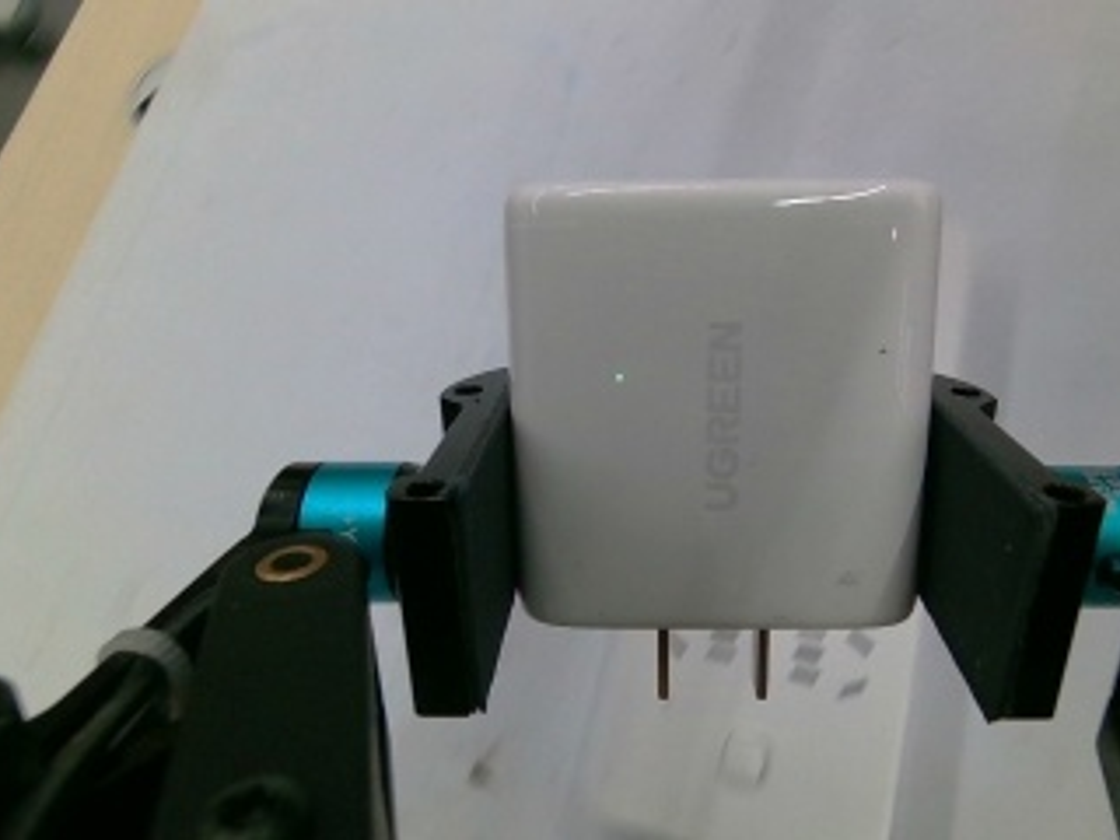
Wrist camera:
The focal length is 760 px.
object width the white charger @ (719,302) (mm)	49
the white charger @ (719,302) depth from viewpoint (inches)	3.4
